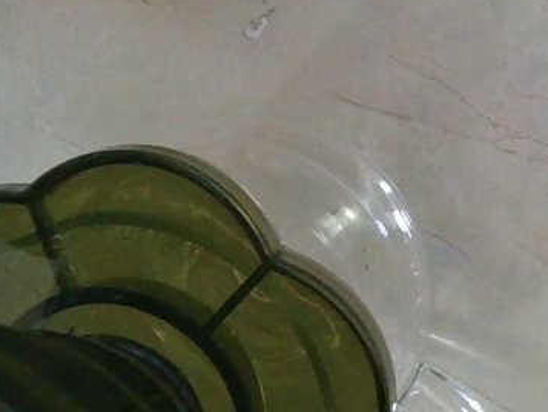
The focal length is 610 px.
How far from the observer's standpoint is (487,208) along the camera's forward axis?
0.184 meters

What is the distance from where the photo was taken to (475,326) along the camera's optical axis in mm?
191

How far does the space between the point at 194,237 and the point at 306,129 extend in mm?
103

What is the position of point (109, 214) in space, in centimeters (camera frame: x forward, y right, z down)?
(10.1, -2.6, 0.1)

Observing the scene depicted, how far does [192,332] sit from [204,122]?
0.112m

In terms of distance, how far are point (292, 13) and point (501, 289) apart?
4.34 inches

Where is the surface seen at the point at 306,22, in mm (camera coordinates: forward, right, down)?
(188, 10, -58)

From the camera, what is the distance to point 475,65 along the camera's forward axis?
0.177 m

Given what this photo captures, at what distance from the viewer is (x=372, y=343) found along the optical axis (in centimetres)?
9.6

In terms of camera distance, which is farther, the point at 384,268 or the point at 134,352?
the point at 384,268

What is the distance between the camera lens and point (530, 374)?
0.189 meters

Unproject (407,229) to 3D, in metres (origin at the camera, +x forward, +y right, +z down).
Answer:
(0.191, 0.043, 0.008)

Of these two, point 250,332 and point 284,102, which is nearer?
point 250,332

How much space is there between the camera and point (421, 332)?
0.643 feet

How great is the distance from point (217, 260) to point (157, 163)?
0.70 inches

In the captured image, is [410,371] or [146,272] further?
[410,371]

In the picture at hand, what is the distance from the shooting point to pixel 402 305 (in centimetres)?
19.6

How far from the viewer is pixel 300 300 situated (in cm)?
9.5

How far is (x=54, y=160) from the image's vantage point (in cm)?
21.8

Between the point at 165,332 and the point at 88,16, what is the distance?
0.141 meters

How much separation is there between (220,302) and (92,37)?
13.9cm
